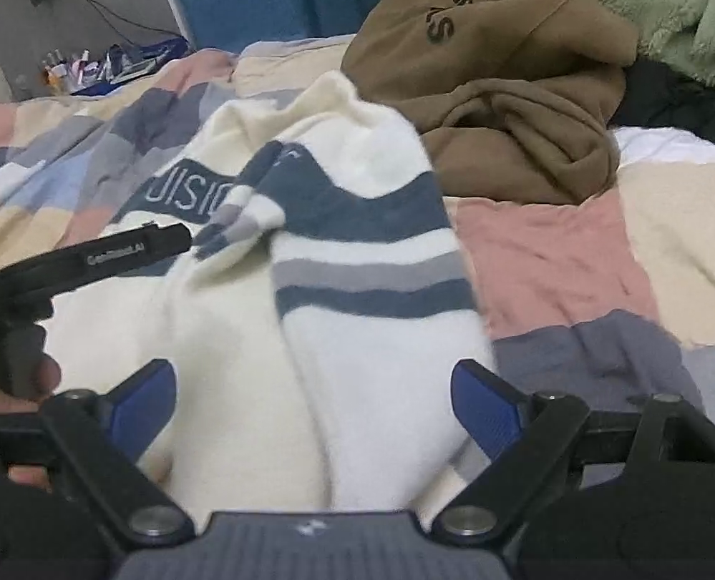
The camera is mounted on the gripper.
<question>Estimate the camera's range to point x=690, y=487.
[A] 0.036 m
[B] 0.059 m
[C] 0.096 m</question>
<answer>B</answer>
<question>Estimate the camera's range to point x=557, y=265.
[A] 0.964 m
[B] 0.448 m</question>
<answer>B</answer>
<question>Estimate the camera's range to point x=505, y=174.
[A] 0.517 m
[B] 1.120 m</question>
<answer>A</answer>
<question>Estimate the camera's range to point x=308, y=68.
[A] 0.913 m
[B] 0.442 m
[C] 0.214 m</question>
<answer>A</answer>
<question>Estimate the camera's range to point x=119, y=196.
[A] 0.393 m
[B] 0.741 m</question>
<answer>B</answer>
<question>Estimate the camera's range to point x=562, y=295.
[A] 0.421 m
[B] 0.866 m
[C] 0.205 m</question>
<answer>A</answer>
